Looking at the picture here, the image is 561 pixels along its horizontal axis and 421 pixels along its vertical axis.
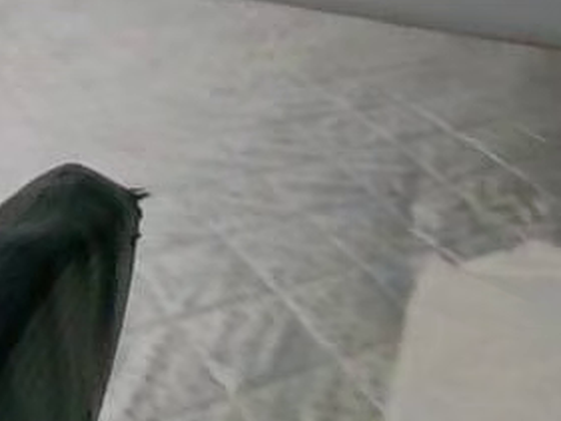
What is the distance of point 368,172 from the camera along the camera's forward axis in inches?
35.05

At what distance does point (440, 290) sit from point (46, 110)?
1.801 feet

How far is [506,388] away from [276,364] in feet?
0.72

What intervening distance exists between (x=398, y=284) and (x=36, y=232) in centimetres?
67.2

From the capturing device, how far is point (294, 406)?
0.61 meters

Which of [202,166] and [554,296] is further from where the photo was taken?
[202,166]

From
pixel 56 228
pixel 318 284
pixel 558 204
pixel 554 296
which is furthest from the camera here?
pixel 558 204

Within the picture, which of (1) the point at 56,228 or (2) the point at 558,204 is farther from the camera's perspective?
(2) the point at 558,204

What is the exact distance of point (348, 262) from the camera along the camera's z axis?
756 mm

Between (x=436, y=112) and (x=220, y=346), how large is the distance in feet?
1.64

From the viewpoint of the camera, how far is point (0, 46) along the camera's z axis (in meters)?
1.09

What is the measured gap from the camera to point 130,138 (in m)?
0.92

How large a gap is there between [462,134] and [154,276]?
44.9cm

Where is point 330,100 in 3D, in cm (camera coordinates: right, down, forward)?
(6.6, -14.1, 102.7)

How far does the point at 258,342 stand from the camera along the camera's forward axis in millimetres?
660

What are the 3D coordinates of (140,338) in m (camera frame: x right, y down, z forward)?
(-0.109, 0.101, 0.654)

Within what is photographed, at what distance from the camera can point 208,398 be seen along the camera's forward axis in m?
0.61

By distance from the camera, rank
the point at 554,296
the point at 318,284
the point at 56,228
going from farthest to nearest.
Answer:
1. the point at 318,284
2. the point at 554,296
3. the point at 56,228

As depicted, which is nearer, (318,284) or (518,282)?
(518,282)

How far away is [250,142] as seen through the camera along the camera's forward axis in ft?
3.04

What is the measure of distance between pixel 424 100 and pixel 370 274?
38.1 cm

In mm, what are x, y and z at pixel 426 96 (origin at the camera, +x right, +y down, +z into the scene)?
(196, -151, 1058)

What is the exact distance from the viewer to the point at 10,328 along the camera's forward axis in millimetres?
67
